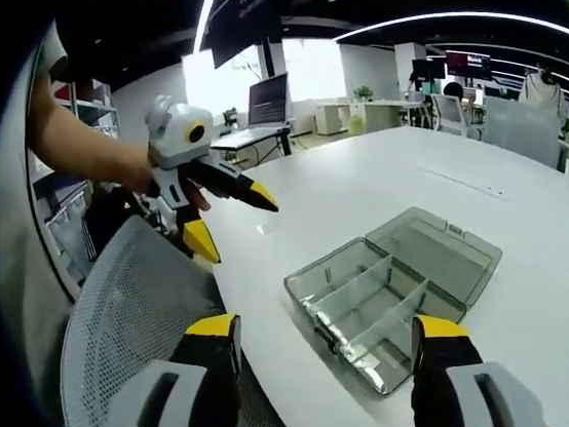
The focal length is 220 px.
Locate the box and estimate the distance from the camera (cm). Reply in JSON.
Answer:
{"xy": [384, 296], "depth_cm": 22.5}

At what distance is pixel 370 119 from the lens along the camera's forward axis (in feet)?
11.325

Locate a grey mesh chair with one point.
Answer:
[128,321]

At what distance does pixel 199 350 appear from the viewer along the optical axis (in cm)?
7.3

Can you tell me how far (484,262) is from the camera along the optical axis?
0.183m

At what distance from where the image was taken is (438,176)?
1.512 feet

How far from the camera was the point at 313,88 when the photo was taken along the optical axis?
448.8cm

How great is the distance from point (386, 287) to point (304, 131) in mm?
5090

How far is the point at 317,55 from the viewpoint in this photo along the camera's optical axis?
415.6 cm

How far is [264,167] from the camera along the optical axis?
78.6cm

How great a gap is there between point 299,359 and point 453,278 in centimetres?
20.1

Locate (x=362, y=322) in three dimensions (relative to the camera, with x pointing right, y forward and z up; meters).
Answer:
(0.082, 0.204, -0.120)

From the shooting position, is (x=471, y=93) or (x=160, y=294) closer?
(x=160, y=294)

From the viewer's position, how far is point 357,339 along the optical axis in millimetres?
146

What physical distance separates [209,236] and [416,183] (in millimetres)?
471

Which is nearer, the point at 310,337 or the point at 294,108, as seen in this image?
the point at 310,337

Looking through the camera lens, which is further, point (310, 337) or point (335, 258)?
point (335, 258)

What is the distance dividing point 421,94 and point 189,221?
4.449 m

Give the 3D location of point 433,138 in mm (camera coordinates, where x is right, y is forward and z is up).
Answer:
(688, 801, 372)
